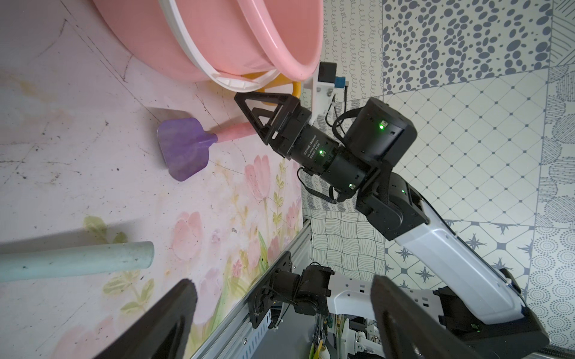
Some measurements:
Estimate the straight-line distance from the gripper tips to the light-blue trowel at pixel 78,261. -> Measured at the fingertips, my distance to the light-blue trowel at pixel 78,261 is 0.184 m.
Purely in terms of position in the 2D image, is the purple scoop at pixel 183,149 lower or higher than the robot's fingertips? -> In the 2D image, the purple scoop at pixel 183,149 appears higher than the robot's fingertips.
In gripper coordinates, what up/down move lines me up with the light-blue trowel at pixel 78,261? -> The TCP, moving up or down in the gripper's frame to center on the light-blue trowel at pixel 78,261, needs to go 0.046 m down.
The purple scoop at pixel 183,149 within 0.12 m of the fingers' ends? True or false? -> false
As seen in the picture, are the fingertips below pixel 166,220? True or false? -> True.
